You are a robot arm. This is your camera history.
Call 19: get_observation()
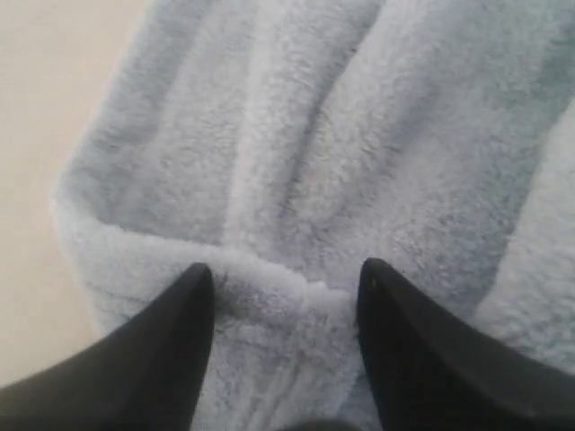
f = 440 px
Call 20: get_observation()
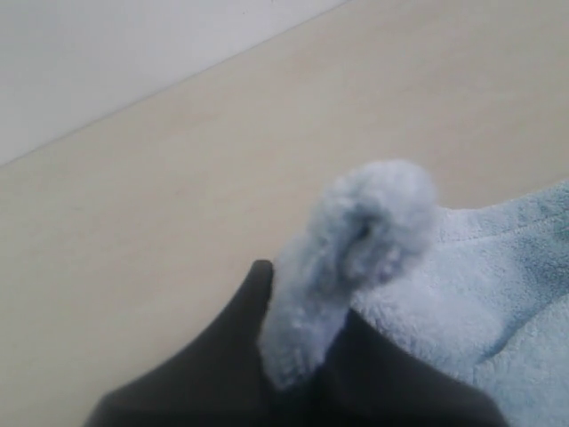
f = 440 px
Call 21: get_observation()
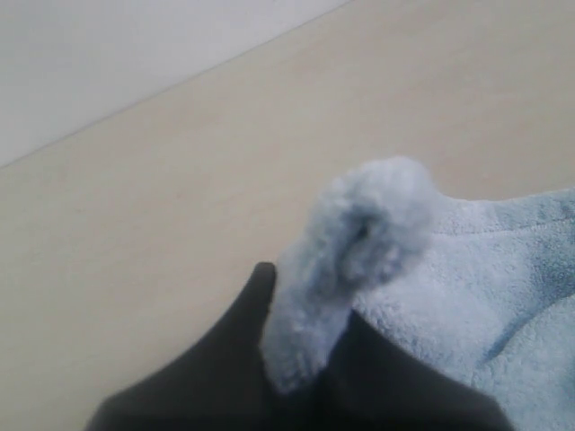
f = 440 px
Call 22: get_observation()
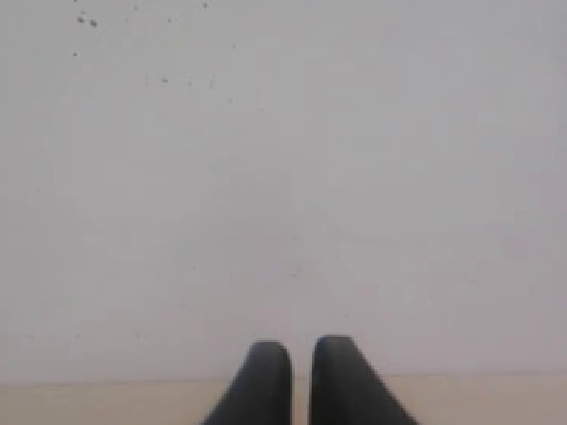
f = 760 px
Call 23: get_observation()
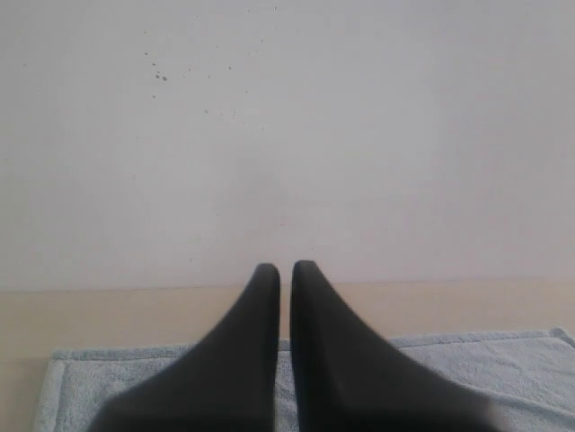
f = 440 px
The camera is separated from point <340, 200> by 28 inches.
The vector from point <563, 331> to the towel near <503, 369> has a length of 8 inches.
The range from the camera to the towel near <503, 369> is 23 inches.
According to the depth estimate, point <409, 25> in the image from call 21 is 19 inches from the camera.
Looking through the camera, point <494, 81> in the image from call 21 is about 15 inches away.
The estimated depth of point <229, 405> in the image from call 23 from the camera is 2 inches.
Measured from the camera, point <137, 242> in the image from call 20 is 17 inches away.
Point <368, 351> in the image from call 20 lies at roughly 3 inches from the camera.
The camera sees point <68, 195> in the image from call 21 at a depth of 21 inches.
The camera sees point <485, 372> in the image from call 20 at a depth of 10 inches.
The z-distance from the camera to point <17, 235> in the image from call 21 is 20 inches.
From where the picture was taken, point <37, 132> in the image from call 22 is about 23 inches away.
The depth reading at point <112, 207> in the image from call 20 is 19 inches.
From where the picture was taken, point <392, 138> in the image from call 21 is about 15 inches away.
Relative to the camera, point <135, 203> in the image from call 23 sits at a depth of 24 inches.
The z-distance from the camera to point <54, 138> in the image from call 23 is 22 inches.
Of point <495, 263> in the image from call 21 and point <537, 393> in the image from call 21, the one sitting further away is point <495, 263> in the image from call 21.
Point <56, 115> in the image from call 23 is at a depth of 22 inches.
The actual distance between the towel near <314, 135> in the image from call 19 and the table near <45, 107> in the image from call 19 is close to 4 inches.
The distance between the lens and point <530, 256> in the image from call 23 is 35 inches.
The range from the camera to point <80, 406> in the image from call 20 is 14 inches.
